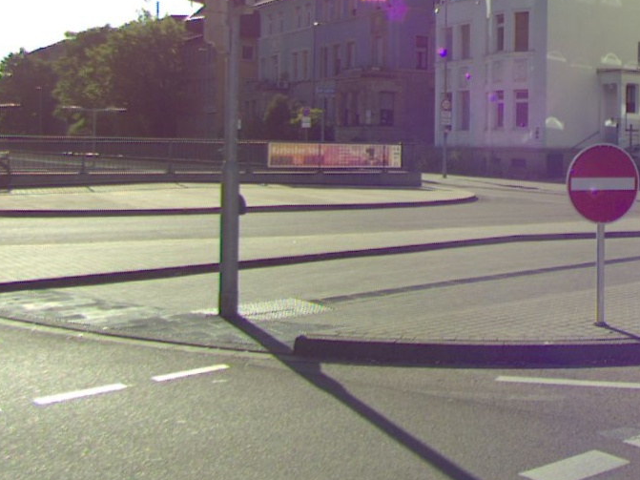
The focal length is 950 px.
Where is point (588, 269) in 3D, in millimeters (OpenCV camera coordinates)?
(2898, 341, 10057)

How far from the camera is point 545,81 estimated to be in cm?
4371

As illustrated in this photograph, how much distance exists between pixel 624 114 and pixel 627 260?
115 feet

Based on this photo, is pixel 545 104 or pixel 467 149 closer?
pixel 545 104

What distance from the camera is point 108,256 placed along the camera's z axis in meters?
12.6

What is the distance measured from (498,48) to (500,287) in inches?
1534

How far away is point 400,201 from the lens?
2401 cm

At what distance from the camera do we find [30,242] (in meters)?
14.4

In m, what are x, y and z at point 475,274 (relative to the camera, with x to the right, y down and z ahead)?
(1.65, 0.37, 10.13)

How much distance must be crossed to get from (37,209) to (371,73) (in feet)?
133

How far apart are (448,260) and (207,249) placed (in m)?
3.29

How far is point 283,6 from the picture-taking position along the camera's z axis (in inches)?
3079

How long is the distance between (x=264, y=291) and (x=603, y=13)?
39072 mm

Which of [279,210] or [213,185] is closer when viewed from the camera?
[279,210]

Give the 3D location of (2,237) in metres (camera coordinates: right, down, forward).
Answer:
(-4.88, -0.11, 16.70)

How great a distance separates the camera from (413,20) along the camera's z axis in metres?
61.0

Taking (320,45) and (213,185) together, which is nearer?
(213,185)

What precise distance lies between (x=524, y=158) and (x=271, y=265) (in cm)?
4051

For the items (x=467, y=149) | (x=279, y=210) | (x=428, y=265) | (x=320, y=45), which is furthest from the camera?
(x=320, y=45)

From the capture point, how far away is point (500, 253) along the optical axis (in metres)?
11.9

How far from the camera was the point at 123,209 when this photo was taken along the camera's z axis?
2154 cm

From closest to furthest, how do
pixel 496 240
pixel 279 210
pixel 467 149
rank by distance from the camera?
pixel 496 240, pixel 279 210, pixel 467 149

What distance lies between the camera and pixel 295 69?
76.5 metres
